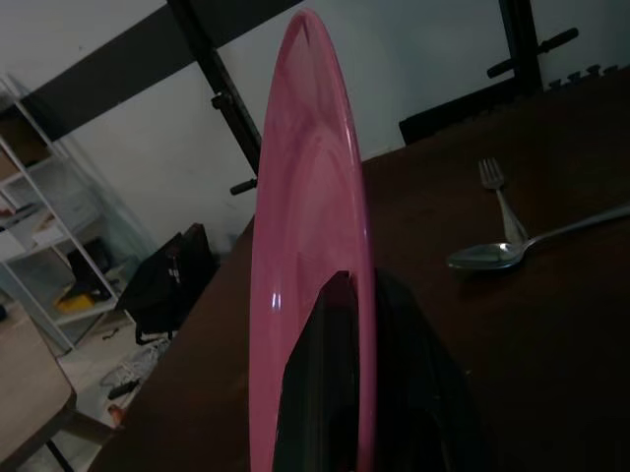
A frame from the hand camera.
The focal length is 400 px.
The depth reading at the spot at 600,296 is 0.250 m.
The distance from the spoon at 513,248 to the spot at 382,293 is 0.270 m.
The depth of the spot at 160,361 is 0.417 m.
